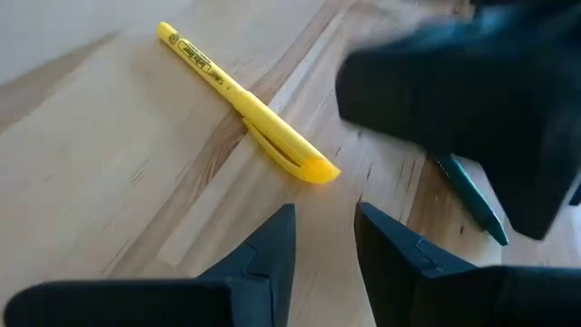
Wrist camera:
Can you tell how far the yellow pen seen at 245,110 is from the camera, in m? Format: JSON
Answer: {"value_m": 0.145}
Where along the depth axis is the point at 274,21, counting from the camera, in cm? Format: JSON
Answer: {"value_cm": 19.8}
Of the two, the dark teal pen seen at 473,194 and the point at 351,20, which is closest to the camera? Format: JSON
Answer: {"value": "dark teal pen seen at 473,194"}
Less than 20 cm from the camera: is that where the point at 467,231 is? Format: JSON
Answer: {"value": true}
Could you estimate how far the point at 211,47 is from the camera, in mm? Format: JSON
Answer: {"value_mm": 176}
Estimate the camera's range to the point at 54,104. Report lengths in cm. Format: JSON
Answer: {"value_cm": 14.1}
